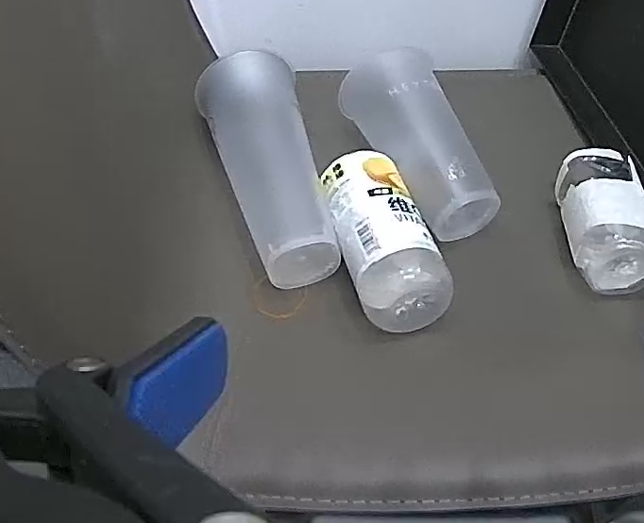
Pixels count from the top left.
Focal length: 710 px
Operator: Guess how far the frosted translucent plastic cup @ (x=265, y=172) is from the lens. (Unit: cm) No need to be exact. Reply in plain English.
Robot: Close to 50 centimetres.
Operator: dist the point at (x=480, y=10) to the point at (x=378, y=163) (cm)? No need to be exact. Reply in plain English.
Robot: They're about 26 centimetres apart.
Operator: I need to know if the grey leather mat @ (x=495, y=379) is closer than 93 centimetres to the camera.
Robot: Yes
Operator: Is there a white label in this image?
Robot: Yes
